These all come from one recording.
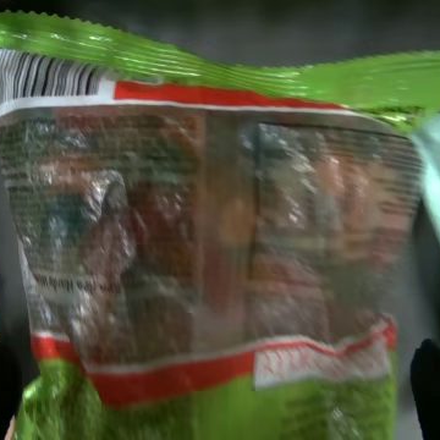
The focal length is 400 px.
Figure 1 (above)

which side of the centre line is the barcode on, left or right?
Left.
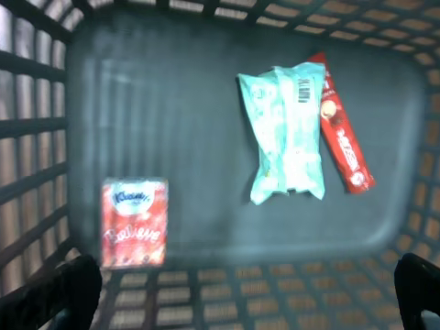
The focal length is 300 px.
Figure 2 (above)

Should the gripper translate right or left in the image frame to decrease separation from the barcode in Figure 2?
Right.
